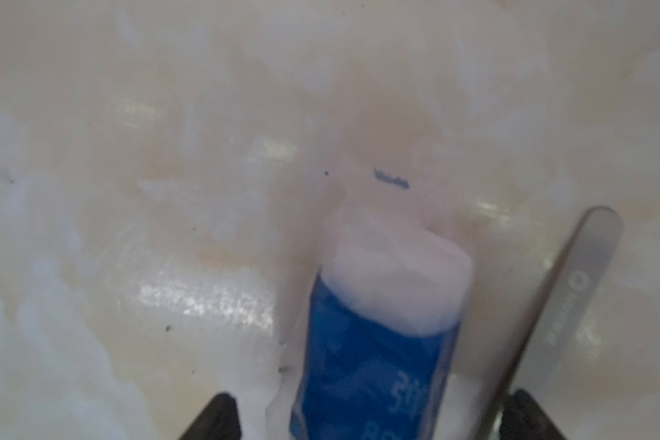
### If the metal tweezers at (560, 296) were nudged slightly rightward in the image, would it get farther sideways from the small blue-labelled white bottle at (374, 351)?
yes

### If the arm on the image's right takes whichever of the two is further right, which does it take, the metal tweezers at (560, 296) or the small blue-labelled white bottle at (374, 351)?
the metal tweezers

